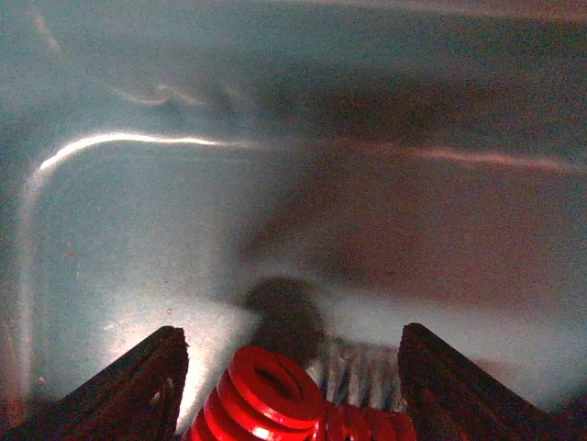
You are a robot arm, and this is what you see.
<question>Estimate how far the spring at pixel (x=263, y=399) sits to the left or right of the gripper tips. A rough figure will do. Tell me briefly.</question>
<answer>7 millimetres left, approximately.</answer>
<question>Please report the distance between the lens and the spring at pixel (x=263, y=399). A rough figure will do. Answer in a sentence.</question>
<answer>It's 89 millimetres away.</answer>
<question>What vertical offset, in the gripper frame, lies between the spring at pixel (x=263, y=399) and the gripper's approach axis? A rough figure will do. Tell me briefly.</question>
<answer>Should be 8 millimetres down.</answer>
